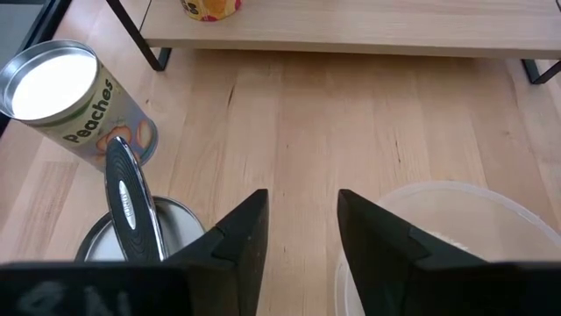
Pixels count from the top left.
can u tell if the white-topped can at 63,95 is left or right of gripper
Answer in a sentence. Answer: To center on the white-topped can at 63,95, the arm must translate left.
To point my fingers straight at the white-topped can at 63,95, up or down in my image? Answer in a sentence. Answer: To point right at the white-topped can at 63,95, the image-frame shift for the gripper is up.
Along the approach direction, how far must the gripper still advance to reach the white-topped can at 63,95? Answer in a sentence. Answer: The along-axis distance from the fingertips to the white-topped can at 63,95 works out to 9.1 cm.
